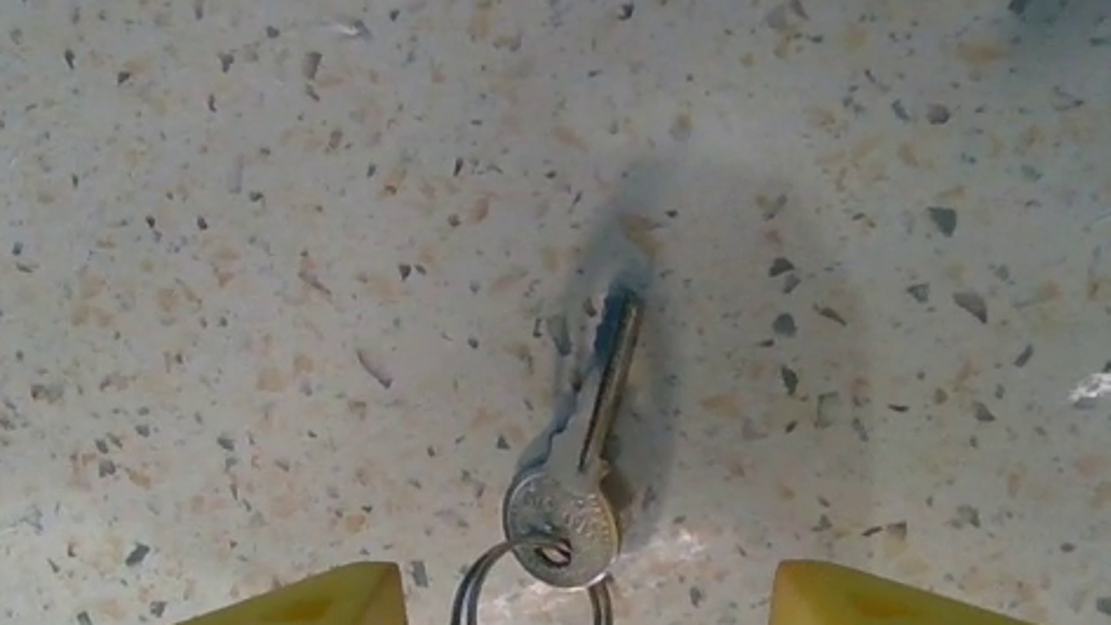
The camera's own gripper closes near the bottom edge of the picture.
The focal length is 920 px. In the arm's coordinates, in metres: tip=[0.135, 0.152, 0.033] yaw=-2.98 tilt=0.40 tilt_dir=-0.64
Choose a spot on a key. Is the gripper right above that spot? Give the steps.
Key: at (586, 414)
Going straight down, the gripper lands at: (639, 513)
Offset right in the picture ≈ -0.007 m
Offset up in the picture ≈ 0.013 m
Picture right, in the arm's axes = (cos(yaw), sin(yaw)) = (cos(-2.98), sin(-2.98)) = (-0.987, -0.161)
Picture up, in the arm's axes = (-sin(yaw), cos(yaw)) = (0.161, -0.987)
Move = offset right · picture right + offset up · picture up = -0.007 · (-0.987, -0.161) + 0.013 · (0.161, -0.987) = (0.009, -0.012) m
Target = tip + move = (0.135, 0.152) + (0.009, -0.012) = (0.144, 0.140) m
Distance to move = √(0.009² + (-0.012)²) = 0.015 m
Lined up (within 0.02 m)? 0.015 < 0.02, so yes
